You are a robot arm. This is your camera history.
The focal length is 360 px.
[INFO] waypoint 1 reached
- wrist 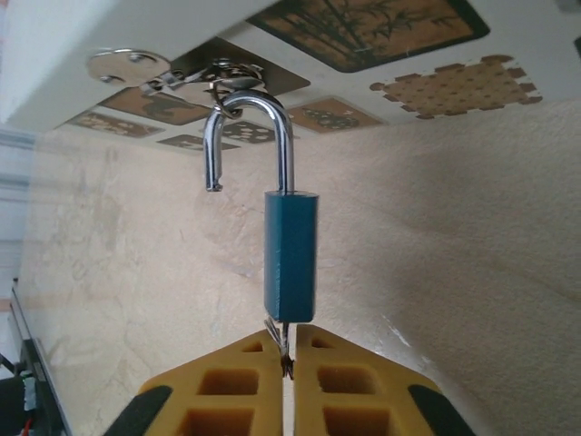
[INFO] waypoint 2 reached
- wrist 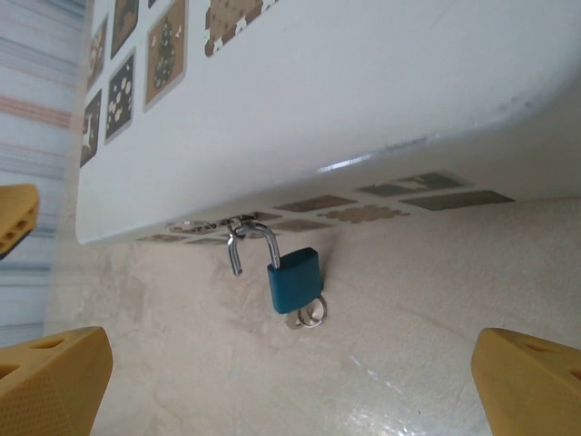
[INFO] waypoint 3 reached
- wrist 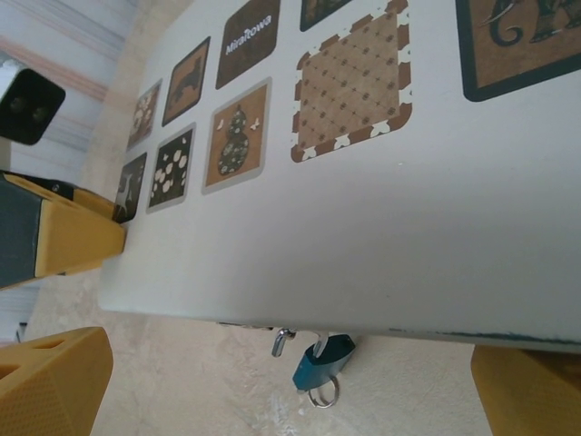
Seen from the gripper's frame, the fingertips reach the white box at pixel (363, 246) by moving 1 inch to the right, 1 inch up and 0 inches forward.
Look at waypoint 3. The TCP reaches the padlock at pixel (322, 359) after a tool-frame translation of 1 inch to the right, 2 inches down and 2 inches forward.
